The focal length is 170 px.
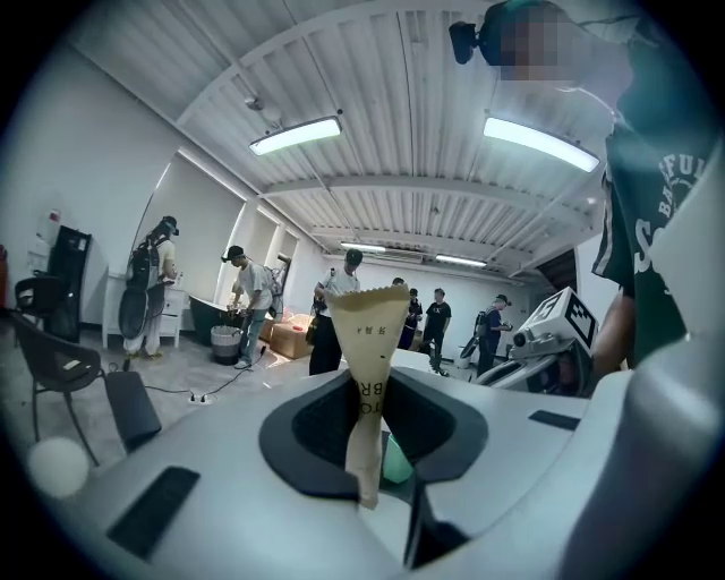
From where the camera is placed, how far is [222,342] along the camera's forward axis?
1.61m

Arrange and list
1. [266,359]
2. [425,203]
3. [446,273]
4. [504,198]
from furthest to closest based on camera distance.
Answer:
[446,273], [425,203], [266,359], [504,198]

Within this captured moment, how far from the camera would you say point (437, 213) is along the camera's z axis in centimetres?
267.6

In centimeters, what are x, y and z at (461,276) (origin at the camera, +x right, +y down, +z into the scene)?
(276.0, -23.0, 446.4)

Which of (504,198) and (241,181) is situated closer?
(504,198)

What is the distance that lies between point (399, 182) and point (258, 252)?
2998 mm

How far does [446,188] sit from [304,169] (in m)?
2.06

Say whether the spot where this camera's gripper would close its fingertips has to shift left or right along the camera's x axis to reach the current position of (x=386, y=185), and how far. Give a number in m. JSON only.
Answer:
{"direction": "right", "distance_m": 0.295}

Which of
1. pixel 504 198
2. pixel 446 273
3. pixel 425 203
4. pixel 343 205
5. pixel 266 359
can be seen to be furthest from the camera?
pixel 446 273

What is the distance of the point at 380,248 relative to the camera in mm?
4100

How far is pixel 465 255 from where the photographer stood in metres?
3.94

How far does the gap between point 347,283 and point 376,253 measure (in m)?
3.15

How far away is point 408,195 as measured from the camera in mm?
2453

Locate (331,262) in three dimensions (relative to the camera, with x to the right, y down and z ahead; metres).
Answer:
(-1.039, -0.722, 5.293)

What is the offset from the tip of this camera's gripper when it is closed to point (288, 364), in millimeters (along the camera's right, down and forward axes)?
(-1125, 1113, 2148)

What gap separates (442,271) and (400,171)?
3.23m

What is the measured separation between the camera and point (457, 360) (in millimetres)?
3915

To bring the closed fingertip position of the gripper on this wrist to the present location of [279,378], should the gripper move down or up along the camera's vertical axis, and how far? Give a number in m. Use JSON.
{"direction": "down", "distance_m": 1.073}

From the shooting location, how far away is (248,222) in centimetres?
277.3

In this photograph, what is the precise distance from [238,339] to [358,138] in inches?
108.92

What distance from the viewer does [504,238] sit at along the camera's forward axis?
2832mm

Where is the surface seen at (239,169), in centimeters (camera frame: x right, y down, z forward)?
(-199.9, -186.0, 205.9)

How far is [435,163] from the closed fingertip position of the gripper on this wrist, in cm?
237.5

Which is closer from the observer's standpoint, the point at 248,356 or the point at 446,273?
the point at 248,356

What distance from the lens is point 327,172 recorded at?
2.24 m

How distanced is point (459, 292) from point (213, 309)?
5.35 metres

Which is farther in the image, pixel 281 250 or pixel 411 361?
pixel 281 250
